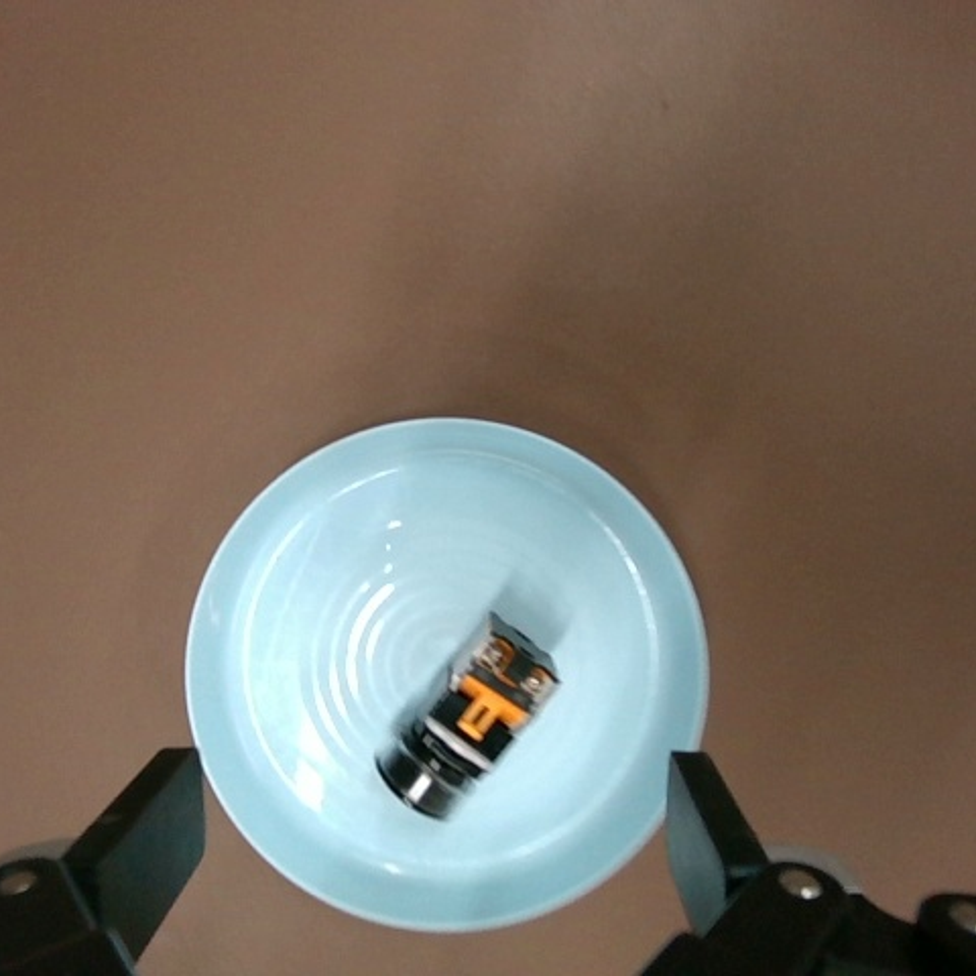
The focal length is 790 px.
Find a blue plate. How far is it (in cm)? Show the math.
Pixel: (267, 613)
Endpoints: (329, 904), (558, 446)
Size in pixels = √((558 - 329)² + (904 - 446)²) = 512 px
Physical size ≈ 18.6 cm
Distance = focal length × physical size / size in pixels = 790 × 18.6 / 512 = 28.7 cm
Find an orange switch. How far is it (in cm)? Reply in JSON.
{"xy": [470, 724], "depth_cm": 26.3}
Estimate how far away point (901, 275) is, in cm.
29.1
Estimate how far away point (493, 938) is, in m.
0.305
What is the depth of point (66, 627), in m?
0.298
